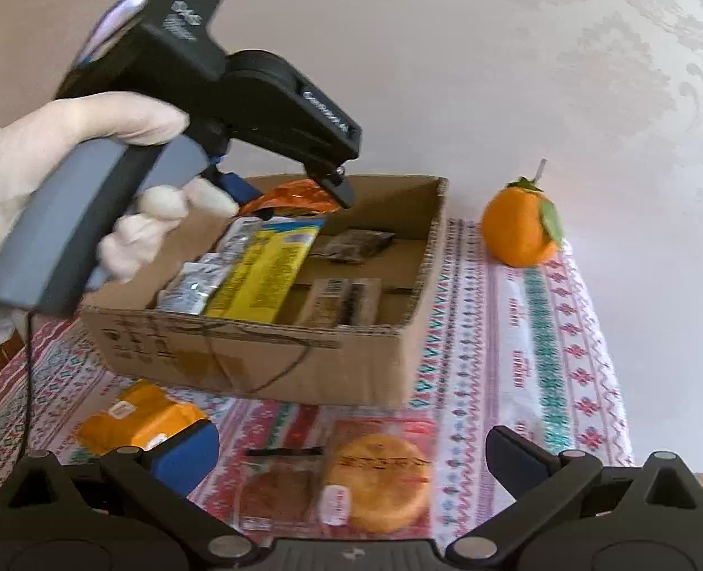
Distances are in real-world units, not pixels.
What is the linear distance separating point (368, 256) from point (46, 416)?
1.071 ft

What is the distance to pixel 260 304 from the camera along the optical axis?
0.320 metres

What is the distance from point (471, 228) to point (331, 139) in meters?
0.311

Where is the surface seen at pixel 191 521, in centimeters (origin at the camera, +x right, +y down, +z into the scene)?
(-2.7, 3.9, 5.8)

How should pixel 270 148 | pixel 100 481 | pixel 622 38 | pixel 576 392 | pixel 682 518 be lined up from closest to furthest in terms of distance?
1. pixel 682 518
2. pixel 100 481
3. pixel 270 148
4. pixel 576 392
5. pixel 622 38

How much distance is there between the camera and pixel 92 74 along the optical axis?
13.0 cm

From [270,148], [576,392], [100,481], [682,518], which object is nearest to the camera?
[682,518]

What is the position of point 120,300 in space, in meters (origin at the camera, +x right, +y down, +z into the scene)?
(-0.195, 0.009, 0.313)

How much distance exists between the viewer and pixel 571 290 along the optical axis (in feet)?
1.161

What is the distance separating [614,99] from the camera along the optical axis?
355mm

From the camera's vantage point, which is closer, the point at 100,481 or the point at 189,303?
the point at 100,481

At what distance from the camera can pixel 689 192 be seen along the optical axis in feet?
1.216

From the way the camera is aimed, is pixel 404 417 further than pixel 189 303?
No

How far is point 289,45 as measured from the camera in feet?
1.375

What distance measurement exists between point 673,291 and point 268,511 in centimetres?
54.9

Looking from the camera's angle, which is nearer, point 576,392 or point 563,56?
point 576,392

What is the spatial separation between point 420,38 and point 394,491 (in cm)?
42.1

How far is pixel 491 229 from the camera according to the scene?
15.68 inches

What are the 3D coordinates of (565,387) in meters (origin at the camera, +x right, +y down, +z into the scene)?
(0.149, 0.068, 0.254)

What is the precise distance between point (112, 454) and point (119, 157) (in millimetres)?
116

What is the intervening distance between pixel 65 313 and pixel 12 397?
0.282m

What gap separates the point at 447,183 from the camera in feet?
1.266

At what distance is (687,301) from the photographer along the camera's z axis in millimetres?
435
